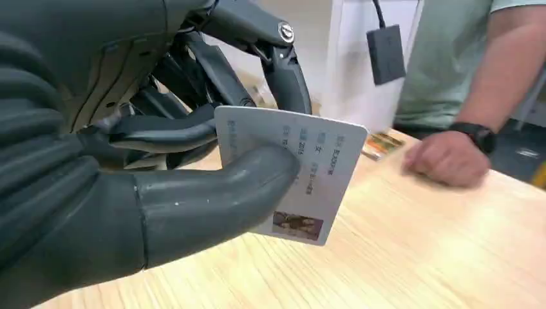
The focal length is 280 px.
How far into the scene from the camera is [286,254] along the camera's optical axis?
0.301m

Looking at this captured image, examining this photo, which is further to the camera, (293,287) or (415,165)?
(415,165)

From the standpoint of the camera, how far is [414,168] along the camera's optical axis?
16.81 inches

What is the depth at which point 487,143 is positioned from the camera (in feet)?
1.393

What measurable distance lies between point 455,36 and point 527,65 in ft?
0.519

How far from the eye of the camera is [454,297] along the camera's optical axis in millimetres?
269

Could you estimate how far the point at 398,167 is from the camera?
0.446 meters

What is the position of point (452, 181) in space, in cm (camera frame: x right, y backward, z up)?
(26.4, -40.5, -3.6)

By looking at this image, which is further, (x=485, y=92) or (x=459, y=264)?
(x=485, y=92)

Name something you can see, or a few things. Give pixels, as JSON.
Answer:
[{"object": "card", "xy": [302, 170]}]

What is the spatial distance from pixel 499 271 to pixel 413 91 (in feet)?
1.621

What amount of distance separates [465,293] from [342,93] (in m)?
0.282

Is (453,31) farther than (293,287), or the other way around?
(453,31)

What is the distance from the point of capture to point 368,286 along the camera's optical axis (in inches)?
10.81

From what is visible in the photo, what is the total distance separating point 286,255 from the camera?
30.0cm

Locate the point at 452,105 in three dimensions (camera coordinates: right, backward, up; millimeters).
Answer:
(448, -690, 127)

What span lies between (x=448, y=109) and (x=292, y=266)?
2.070 ft

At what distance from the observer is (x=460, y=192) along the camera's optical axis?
40.4 cm
